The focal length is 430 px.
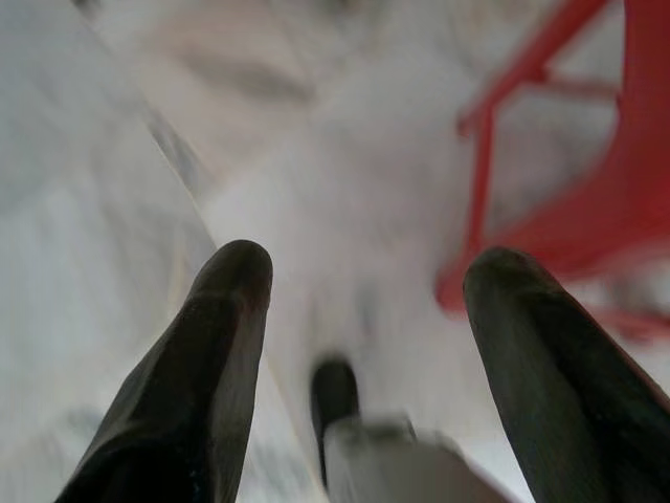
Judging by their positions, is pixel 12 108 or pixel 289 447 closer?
pixel 289 447

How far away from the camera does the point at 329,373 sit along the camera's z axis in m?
0.62

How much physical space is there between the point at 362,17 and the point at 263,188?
40.9 centimetres

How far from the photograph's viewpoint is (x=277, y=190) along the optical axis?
2.298 ft

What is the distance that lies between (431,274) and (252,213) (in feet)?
0.99

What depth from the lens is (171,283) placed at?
2.223 ft

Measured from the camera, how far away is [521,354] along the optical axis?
2.92 inches

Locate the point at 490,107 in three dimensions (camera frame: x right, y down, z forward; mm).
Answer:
(216, -204, 602)

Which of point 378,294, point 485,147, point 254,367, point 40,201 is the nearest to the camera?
point 254,367

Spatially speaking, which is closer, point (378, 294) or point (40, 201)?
point (378, 294)

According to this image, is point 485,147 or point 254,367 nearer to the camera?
point 254,367

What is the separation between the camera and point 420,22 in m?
0.82

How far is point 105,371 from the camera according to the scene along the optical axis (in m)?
0.66

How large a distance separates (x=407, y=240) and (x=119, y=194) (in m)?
0.49

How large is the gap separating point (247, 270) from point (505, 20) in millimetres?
919

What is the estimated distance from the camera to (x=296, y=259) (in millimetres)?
673

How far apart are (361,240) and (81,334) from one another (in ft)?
1.55

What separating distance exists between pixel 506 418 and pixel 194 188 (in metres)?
0.70

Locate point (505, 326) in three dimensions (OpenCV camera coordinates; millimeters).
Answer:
(32, 15, 82)

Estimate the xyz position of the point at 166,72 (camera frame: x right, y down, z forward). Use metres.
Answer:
(-0.328, -0.340, 0.805)

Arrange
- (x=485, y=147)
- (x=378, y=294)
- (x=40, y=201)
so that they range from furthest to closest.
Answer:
(x=40, y=201), (x=378, y=294), (x=485, y=147)

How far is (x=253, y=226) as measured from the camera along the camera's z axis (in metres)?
0.69

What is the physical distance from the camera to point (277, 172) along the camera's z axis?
2.328ft
